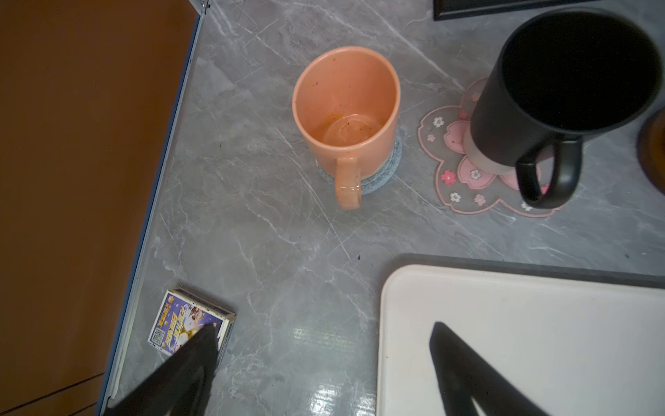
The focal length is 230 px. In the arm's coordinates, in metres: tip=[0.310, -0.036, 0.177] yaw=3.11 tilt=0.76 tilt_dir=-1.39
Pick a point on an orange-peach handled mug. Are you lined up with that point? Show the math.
Orange-peach handled mug: pixel (346, 118)
Going straight down, the gripper lands at: (352, 299)
Offset right in the image ≈ 0.002 m
Offset up in the image ≈ 0.191 m
Image right, in the arm's axes = (cos(yaw), sin(yaw)) = (cos(3.11), sin(3.11)) = (-1.000, 0.032)
Image up, in the arm's axes = (-sin(yaw), cos(yaw)) = (-0.032, -1.000)
Move = offset right × image right + offset up × image up = 0.002 × (-1.000, 0.032) + 0.191 × (-0.032, -1.000) = (-0.008, -0.191) m
Target = tip + move = (0.310, -0.036) + (-0.008, -0.191) = (0.302, -0.227) m
Length of the move = √((-0.008)² + (-0.191)²) = 0.191 m
Lined up (within 0.02 m)? 0.191 ≥ 0.02, so no
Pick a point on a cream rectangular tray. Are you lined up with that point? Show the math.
Cream rectangular tray: pixel (539, 306)
Going straight down, the gripper lands at: (352, 299)
Offset right in the image ≈ 0.169 m
Offset up in the image ≈ -0.005 m
Image right, in the arm's axes = (cos(yaw), sin(yaw)) = (cos(3.11), sin(3.11)) = (-1.000, 0.032)
Image up, in the arm's axes = (-sin(yaw), cos(yaw)) = (-0.032, -1.000)
Move = offset right × image right + offset up × image up = 0.169 × (-1.000, 0.032) + (-0.005) × (-0.032, -1.000) = (-0.169, 0.010) m
Target = tip + move = (0.310, -0.036) + (-0.169, 0.010) = (0.141, -0.026) m
Length of the move = √((-0.169)² + 0.010²) = 0.169 m
Lined up (within 0.02 m)? 0.169 ≥ 0.02, so no
